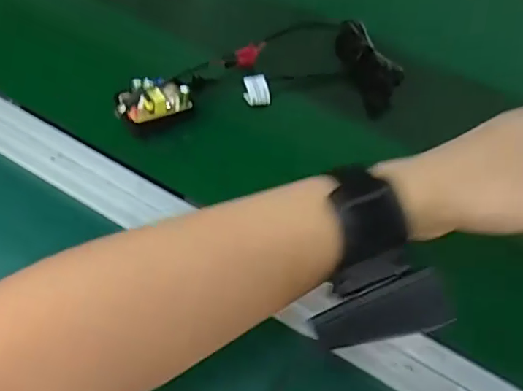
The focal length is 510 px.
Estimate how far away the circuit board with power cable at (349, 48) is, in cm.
45.8
